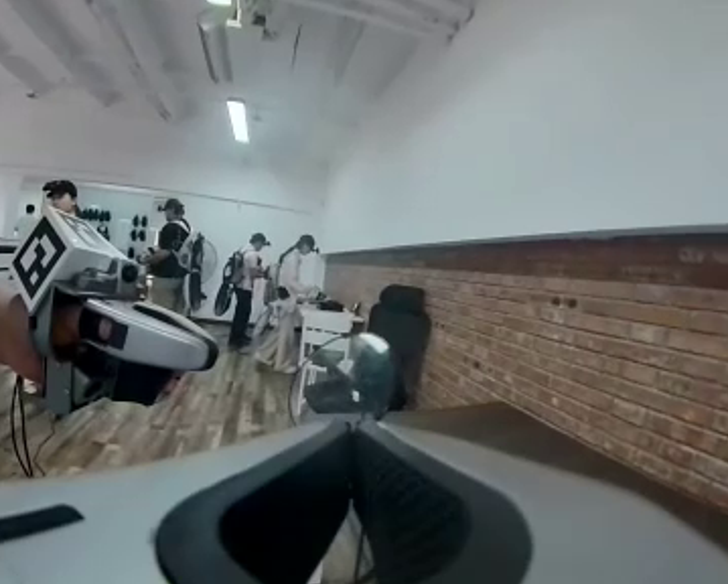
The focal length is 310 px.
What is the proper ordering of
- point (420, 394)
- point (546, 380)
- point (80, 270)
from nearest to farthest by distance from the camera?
point (80, 270) → point (546, 380) → point (420, 394)

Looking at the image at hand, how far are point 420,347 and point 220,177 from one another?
464.7 cm

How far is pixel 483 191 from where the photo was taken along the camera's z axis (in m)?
1.307

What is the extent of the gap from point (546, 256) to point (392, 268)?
1.593m

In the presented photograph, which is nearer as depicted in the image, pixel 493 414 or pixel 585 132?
pixel 585 132

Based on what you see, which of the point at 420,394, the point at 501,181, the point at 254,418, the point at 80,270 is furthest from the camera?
the point at 254,418

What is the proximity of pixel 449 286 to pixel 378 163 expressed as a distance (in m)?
1.615

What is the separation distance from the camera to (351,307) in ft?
11.860

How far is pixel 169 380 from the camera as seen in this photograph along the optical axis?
236 mm

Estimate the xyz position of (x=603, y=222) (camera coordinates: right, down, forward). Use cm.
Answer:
(70.7, -19.7, 76.0)

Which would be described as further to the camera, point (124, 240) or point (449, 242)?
point (124, 240)

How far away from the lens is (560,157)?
0.906m

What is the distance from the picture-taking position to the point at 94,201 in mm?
4215

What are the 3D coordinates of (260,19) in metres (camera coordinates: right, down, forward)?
(-0.747, -1.987, 1.683)

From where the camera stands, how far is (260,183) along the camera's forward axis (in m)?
4.970

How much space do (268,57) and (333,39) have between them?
626 millimetres

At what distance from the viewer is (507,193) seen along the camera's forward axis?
1.158 m

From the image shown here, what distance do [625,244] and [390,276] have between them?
6.366 ft

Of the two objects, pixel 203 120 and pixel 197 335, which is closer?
pixel 197 335

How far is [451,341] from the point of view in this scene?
169.6 cm

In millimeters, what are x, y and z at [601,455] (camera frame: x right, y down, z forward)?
(747, 523, 774)

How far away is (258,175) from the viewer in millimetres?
4934

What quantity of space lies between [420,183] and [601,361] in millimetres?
1472
